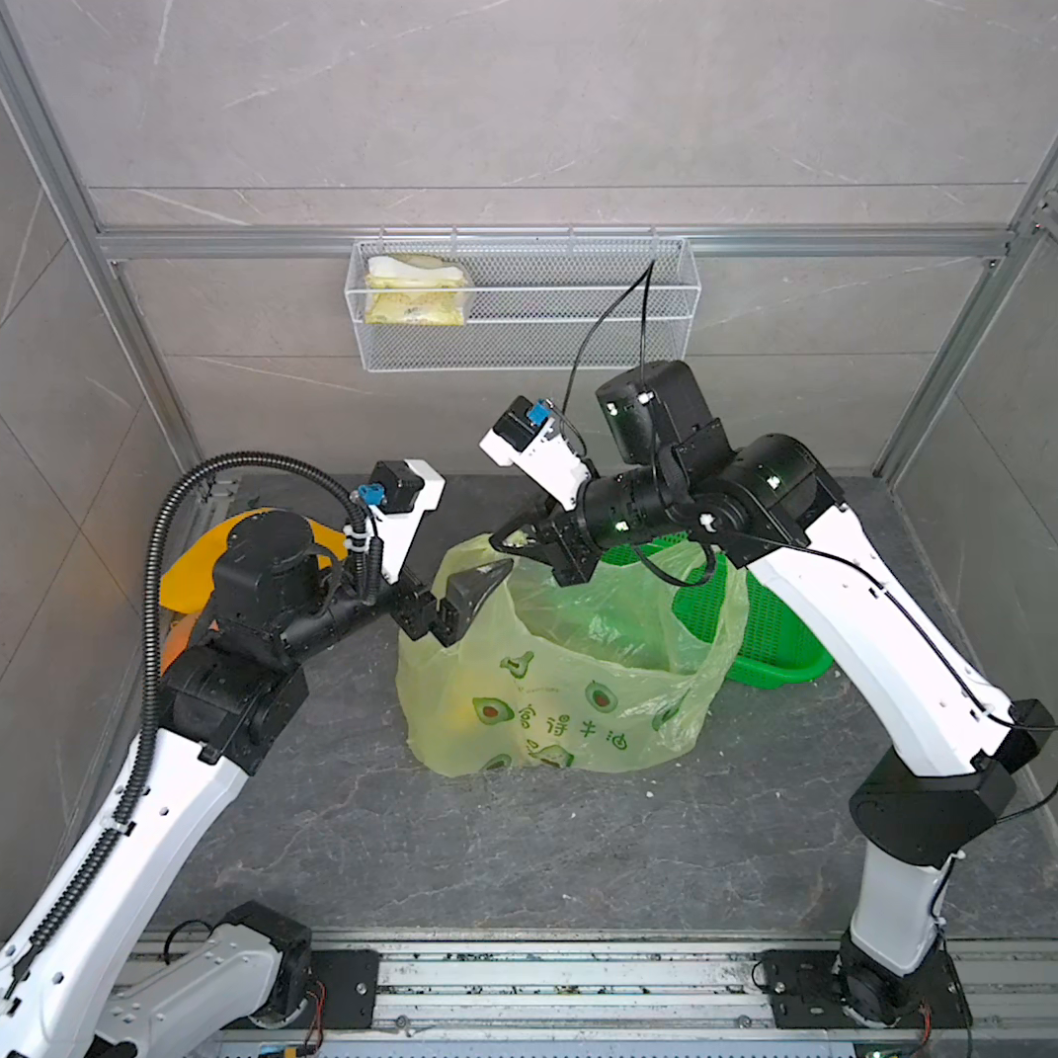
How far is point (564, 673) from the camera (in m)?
0.72
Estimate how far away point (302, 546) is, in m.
0.48
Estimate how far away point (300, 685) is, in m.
0.51
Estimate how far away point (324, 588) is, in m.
0.56
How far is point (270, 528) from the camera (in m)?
0.49
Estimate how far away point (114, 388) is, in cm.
99.5
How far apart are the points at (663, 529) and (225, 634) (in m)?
0.33
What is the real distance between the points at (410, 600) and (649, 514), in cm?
19.4
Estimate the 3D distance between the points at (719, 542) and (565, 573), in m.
0.14
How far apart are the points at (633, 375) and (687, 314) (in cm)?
41.8
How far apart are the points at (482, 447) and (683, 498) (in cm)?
17.1
